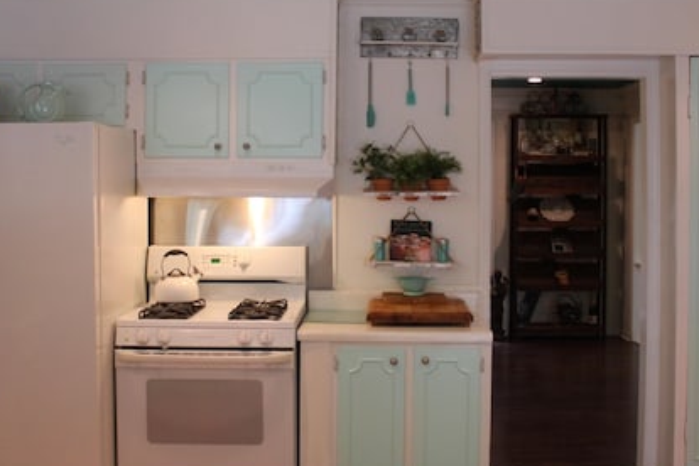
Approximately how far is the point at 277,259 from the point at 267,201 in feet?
0.99

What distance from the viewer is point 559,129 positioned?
6.46m

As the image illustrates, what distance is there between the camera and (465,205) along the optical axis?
3.62 m

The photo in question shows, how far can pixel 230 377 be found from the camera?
311cm

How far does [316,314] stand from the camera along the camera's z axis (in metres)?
3.58

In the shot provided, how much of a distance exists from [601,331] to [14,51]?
5.45 m

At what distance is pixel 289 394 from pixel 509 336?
3956 millimetres

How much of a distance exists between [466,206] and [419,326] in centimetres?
73

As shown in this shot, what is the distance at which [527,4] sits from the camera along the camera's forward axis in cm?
324

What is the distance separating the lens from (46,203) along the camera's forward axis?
2.97m

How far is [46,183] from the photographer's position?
2.96 metres

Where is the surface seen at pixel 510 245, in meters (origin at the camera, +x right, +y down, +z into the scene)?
(1.54, 0.12, 6.63)

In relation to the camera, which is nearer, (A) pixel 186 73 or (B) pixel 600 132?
(A) pixel 186 73

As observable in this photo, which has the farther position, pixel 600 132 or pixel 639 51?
pixel 600 132

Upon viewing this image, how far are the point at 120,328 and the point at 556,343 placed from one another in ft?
14.7

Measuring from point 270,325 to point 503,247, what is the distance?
407cm

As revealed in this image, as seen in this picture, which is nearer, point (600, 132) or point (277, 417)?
point (277, 417)

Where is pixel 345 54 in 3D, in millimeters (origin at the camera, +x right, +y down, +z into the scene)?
(-21, -922, 3600)

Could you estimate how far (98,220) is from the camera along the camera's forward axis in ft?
9.87

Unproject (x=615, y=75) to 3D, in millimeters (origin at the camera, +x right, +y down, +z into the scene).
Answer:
(1345, -799, 3450)

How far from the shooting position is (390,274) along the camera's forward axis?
12.0 feet
